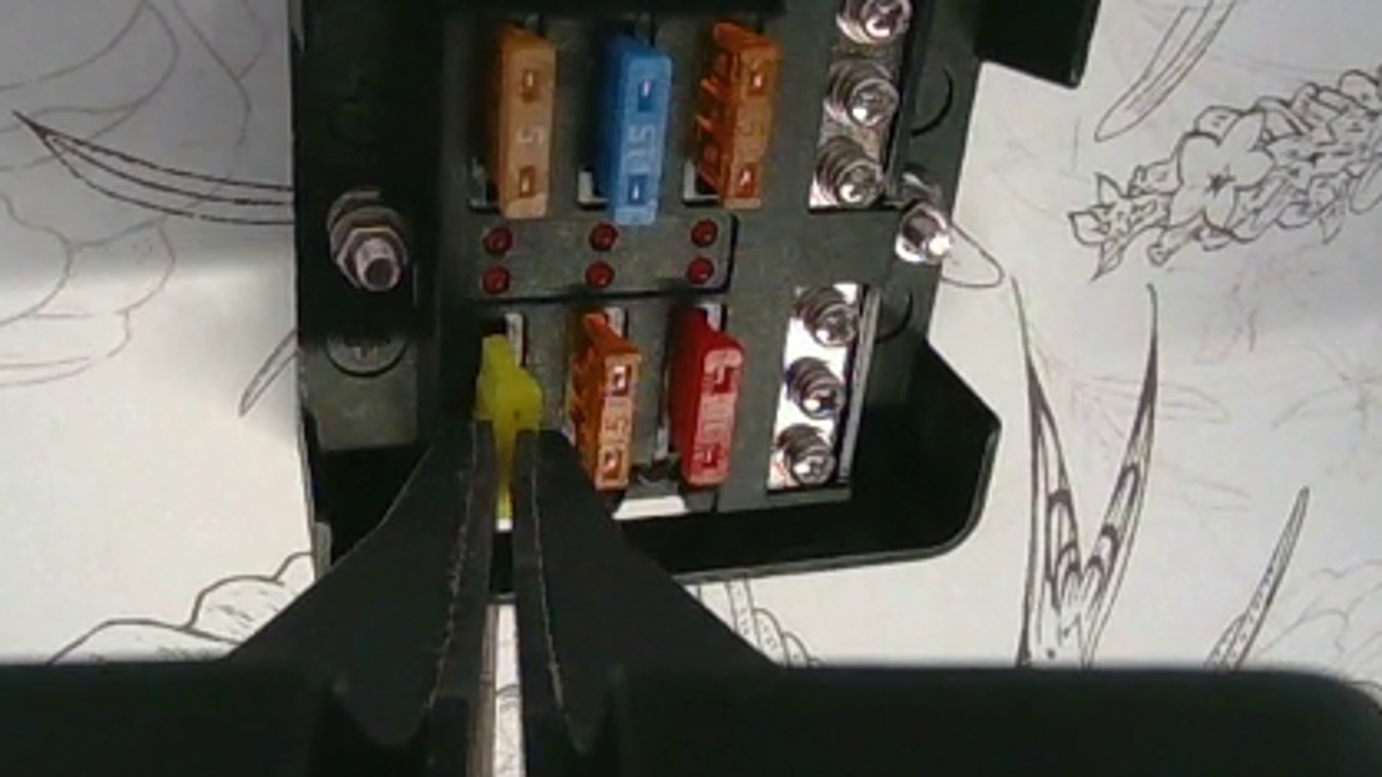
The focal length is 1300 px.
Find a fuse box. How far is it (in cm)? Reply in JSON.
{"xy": [633, 117], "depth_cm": 13.8}
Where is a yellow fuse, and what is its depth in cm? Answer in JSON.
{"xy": [507, 391], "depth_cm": 14.5}
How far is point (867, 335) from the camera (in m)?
0.161
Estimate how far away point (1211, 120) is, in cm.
19.4
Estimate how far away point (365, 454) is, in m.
0.160
